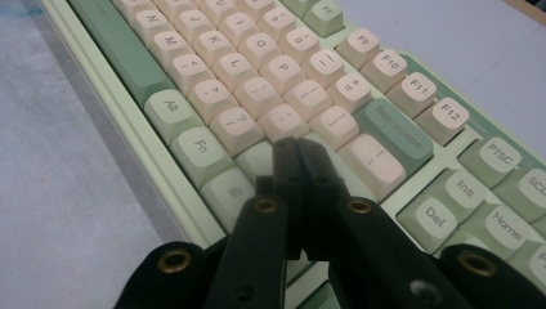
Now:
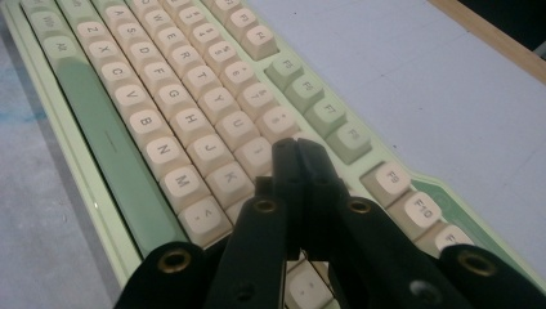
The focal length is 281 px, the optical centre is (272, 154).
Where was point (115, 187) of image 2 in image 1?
[108, 42]
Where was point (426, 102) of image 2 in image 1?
[403, 18]
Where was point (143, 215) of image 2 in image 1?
[135, 62]
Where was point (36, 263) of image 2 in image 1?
[38, 120]
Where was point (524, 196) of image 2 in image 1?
[495, 91]
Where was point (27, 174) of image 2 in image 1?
[24, 56]
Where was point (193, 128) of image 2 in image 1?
[180, 4]
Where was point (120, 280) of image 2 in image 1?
[116, 115]
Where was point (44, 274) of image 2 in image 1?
[46, 128]
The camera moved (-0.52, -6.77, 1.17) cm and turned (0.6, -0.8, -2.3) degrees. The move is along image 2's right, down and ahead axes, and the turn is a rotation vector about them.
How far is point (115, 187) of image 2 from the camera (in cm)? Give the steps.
In image 1: (108, 42)
Lens distortion: small
Without the rotation = (108, 42) rotated by (-0.6, 0.8, 2.3) degrees = (118, 40)
Shift in y = 40 − 187 = -147 px
Pixels from centre = 40 − 154 = -114 px
Depth = (focal length × move down − pixels from centre × move ahead) / shift = (281 × (-6.77) − (-114) × 1.17) / (-147) = (-1902.37 − (-133.38)) / (-147) = -1768.99 / (-147) = 12.0 cm
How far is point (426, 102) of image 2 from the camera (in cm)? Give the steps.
In image 1: (403, 18)
Lens distortion: small
Without the rotation = (403, 18) rotated by (-0.6, 0.8, 2.3) degrees = (412, 26)
Shift in y = 26 − 102 = -76 px
Pixels from centre = 26 − 154 = -128 px
Depth = (focal length × move down − pixels from centre × move ahead) / shift = (281 × (-6.77) − (-128) × 1.17) / (-76) = (-1902.37 − (-149.76)) / (-76) = -1752.61 / (-76) = 23.1 cm
